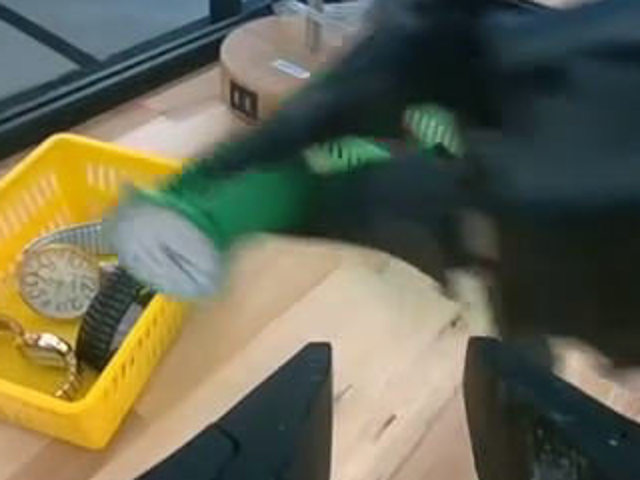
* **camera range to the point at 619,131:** 0.147 metres
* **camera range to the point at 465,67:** 0.166 metres
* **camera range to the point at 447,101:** 0.171 metres
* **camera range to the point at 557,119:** 0.156 metres
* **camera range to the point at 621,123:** 0.149 metres
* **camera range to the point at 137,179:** 0.357 metres
